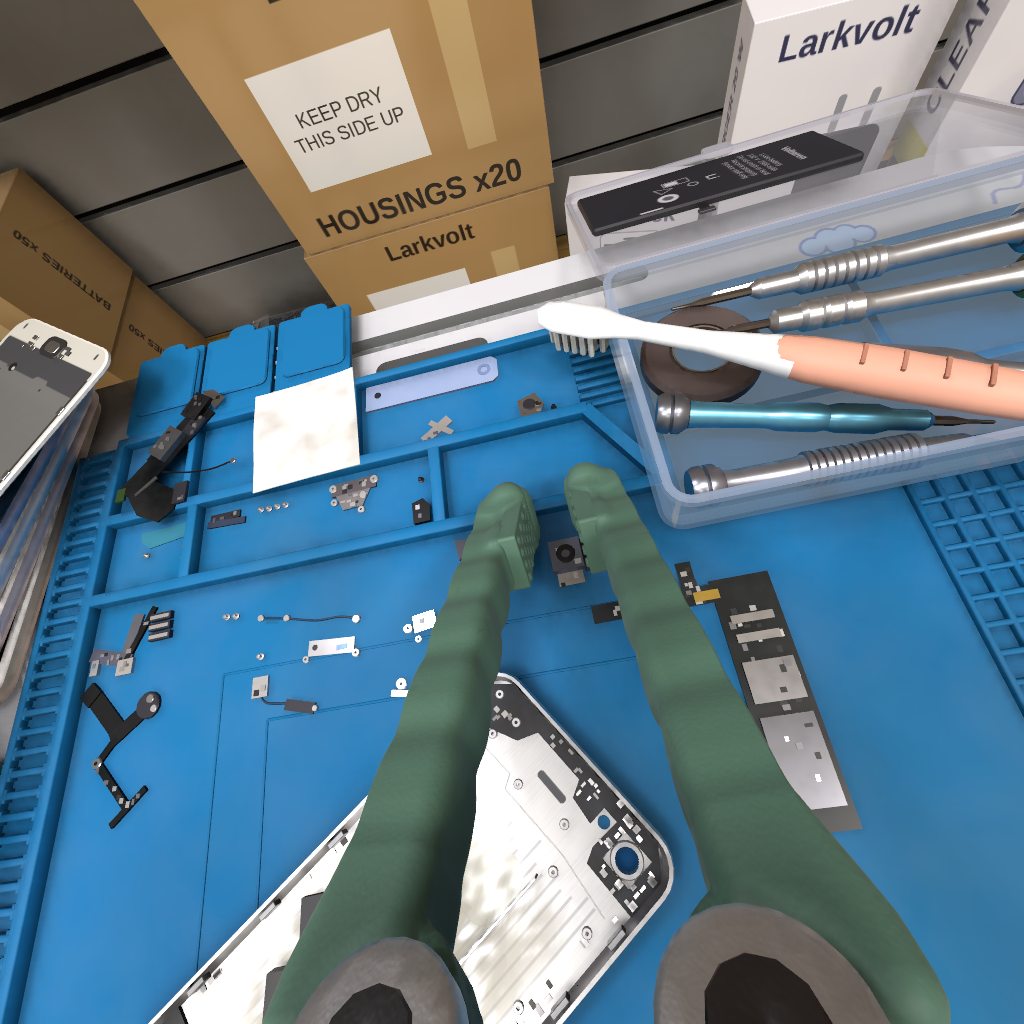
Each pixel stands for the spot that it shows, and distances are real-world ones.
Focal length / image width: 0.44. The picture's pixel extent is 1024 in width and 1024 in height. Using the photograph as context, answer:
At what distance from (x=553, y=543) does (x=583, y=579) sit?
0.054 feet

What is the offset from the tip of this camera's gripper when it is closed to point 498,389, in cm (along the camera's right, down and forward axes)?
(-2.0, -5.2, 3.7)

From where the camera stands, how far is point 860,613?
15.0cm

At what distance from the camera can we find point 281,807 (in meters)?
0.16

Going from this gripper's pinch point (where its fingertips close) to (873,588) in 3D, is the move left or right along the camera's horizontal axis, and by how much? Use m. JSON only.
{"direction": "right", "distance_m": 0.100}

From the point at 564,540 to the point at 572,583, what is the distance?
0.051ft

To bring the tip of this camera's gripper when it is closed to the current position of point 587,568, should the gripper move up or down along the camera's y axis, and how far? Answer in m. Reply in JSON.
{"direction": "down", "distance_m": 0.022}

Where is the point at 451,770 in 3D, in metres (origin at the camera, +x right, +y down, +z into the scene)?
(-0.009, 0.040, 0.074)

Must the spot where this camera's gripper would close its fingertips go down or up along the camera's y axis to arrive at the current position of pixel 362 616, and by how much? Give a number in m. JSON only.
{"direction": "down", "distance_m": 0.041}

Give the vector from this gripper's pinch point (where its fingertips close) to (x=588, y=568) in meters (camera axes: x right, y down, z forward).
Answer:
(0.013, 0.022, -0.001)

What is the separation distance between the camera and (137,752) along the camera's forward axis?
0.18m

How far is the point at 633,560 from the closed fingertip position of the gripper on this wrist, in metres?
0.06

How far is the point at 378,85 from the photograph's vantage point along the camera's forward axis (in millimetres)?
349

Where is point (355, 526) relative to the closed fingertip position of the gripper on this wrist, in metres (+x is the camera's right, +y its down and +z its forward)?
(-0.079, 0.007, 0.026)

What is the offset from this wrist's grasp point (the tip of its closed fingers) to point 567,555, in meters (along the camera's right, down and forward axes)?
(0.006, 0.017, -0.002)

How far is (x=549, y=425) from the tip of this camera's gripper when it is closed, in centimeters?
4.1

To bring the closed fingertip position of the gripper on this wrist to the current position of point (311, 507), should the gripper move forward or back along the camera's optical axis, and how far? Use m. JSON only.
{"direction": "forward", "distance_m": 0.034}

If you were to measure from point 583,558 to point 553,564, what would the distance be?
0.01 meters

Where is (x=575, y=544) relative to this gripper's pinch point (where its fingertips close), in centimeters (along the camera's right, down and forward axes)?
(0.8, 1.3, -0.1)

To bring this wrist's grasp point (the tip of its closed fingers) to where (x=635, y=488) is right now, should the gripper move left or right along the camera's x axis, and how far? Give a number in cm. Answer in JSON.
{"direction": "right", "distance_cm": 3.1}
